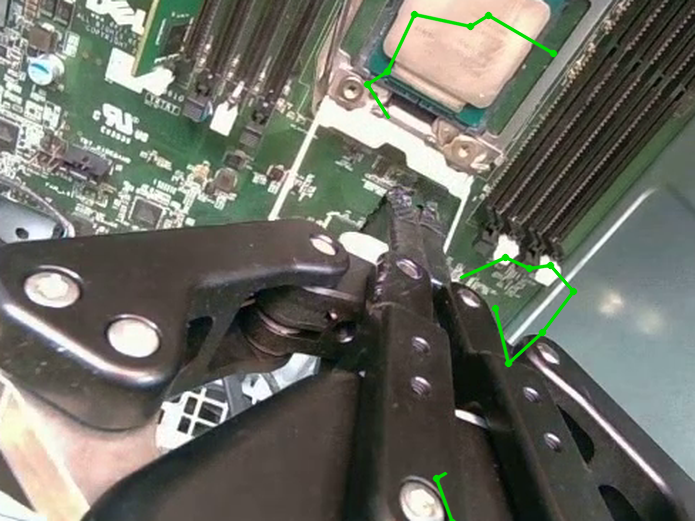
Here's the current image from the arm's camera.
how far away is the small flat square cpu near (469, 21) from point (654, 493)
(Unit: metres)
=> 0.143
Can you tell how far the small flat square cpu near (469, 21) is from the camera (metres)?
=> 0.177
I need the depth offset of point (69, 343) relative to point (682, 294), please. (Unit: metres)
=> -0.112
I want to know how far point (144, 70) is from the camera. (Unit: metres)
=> 0.170
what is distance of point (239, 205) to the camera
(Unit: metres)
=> 0.228
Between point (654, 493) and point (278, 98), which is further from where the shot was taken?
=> point (278, 98)
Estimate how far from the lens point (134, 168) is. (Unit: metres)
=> 0.220
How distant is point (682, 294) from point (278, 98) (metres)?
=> 0.149
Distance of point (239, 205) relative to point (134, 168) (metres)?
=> 0.042
